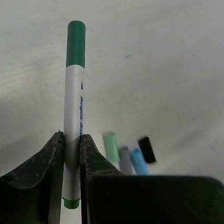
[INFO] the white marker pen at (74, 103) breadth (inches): 0.5
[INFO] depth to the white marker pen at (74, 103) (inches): 5.6
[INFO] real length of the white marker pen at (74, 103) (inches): 4.7
